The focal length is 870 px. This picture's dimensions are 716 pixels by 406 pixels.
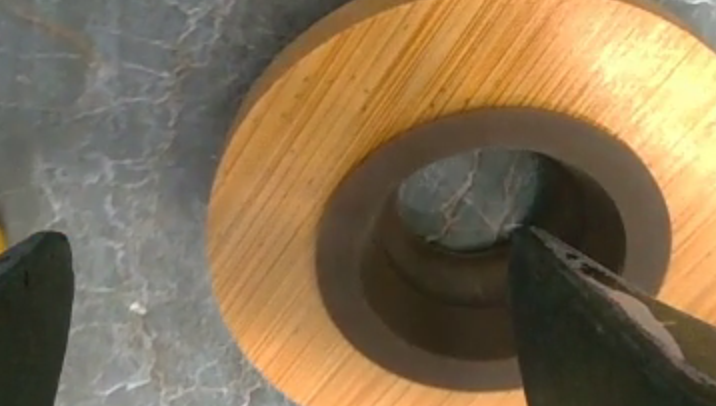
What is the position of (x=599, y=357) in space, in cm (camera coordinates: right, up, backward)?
(2.8, -1.8, -10.6)

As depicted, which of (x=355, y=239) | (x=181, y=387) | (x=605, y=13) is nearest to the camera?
(x=605, y=13)

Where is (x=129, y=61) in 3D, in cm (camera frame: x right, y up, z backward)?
(-4.3, 2.7, -15.8)

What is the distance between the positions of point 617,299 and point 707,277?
55mm

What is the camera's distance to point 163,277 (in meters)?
0.186

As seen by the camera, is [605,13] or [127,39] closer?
[605,13]

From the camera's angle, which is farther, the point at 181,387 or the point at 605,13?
the point at 181,387

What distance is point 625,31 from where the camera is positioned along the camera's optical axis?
0.431 ft

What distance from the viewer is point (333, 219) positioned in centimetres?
14.9

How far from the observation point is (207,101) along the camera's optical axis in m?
0.163

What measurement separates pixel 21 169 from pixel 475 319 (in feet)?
0.311

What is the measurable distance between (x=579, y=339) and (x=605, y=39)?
0.047 meters

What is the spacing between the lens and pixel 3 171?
6.70 inches

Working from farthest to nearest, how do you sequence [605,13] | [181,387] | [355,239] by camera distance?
[181,387]
[355,239]
[605,13]

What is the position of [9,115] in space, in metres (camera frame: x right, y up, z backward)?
(-0.068, 0.017, -0.163)

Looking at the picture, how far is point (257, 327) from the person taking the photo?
0.533 ft

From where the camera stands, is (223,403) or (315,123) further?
(223,403)

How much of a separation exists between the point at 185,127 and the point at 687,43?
3.55 inches

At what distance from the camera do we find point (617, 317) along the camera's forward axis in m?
0.104

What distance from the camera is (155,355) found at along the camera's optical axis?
0.198 m

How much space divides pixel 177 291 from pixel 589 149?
94 millimetres

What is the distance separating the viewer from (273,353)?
166 millimetres

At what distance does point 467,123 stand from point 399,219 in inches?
1.52
